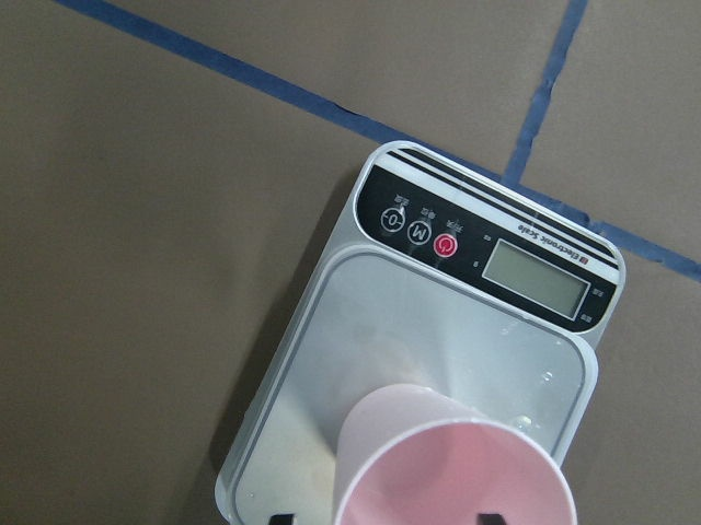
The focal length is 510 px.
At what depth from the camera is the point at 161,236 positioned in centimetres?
25.6

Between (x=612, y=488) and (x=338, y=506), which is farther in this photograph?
(x=612, y=488)

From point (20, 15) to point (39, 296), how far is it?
137 mm

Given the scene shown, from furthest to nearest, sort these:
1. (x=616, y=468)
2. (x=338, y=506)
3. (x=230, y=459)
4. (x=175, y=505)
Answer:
(x=616, y=468) > (x=175, y=505) > (x=230, y=459) > (x=338, y=506)

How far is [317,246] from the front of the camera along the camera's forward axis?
264 millimetres

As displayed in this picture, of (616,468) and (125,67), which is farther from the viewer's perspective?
(616,468)

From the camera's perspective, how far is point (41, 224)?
25.0cm

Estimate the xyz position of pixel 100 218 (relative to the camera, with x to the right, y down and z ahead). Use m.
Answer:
(-0.125, -0.024, 0.253)

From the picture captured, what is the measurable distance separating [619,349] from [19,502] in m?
0.33

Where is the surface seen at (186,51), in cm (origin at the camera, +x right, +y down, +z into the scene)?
(-8.2, -10.7, 25.4)

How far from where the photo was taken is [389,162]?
249mm

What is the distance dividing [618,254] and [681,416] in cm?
10.8

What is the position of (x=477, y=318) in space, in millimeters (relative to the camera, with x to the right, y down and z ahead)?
(60, 25, 242)

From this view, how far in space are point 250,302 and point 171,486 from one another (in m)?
0.10

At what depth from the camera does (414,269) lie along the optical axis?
238mm

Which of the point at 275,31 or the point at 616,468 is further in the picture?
the point at 616,468

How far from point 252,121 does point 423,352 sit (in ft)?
0.47

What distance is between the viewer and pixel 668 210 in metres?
0.28

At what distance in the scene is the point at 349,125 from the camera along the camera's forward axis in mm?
264

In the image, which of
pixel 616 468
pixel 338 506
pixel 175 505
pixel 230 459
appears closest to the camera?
pixel 338 506

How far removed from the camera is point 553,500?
0.595ft

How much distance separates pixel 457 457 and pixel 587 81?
0.684 feet

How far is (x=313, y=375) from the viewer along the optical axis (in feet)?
0.77
